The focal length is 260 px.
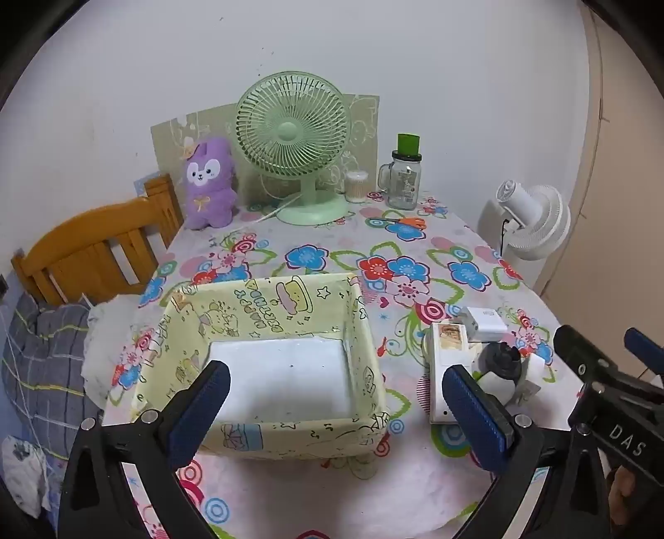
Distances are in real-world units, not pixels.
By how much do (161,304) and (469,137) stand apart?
90.7 centimetres

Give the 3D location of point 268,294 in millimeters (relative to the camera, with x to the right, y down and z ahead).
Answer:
(-68, 5, 257)

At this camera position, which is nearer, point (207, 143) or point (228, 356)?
point (228, 356)

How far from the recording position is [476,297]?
359mm

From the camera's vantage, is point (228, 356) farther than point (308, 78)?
No

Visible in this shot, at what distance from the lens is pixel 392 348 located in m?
0.300

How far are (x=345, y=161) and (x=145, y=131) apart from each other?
556 mm

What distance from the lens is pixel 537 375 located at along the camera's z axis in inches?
8.32

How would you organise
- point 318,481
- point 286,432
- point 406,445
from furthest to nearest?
point 406,445 → point 318,481 → point 286,432

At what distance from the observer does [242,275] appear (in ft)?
1.354

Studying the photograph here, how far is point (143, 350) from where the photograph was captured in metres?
0.287

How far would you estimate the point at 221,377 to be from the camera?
9.4 cm

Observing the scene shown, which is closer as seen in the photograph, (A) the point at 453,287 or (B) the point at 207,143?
(A) the point at 453,287

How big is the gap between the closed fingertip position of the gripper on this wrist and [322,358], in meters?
0.157

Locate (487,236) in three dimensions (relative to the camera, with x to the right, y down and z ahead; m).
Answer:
(0.621, -0.216, 0.889)

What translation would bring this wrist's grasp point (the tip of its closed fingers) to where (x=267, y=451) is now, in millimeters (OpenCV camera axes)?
(-47, 79, 19)

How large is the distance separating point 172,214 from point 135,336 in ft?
1.272

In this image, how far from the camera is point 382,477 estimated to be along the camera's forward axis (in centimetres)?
18.6

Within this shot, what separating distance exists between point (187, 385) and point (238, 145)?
415 mm

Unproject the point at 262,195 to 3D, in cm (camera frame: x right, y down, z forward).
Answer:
(-19.4, -25.4, 63.5)

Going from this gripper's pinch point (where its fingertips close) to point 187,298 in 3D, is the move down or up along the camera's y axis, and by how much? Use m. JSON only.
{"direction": "up", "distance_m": 0.026}

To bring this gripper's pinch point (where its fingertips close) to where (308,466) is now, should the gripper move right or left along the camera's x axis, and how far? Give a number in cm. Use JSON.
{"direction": "left", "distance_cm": 2.4}

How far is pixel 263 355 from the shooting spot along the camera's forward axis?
283mm

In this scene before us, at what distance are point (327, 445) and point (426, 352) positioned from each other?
177 mm

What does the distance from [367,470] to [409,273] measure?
0.995ft

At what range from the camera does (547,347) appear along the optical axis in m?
0.275

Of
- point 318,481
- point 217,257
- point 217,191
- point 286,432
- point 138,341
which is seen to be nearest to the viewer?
point 286,432
